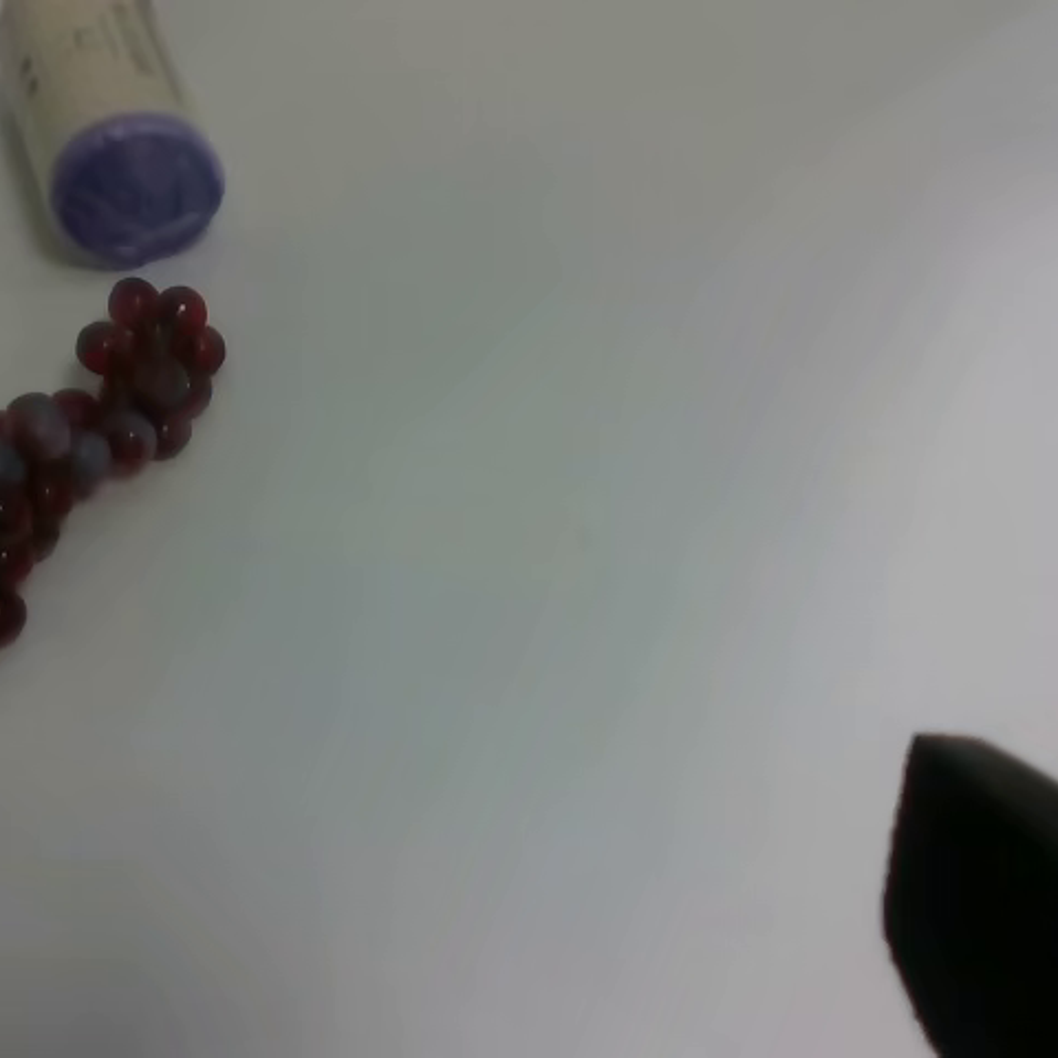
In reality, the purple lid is 62 mm wide.
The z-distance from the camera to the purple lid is 500 mm.
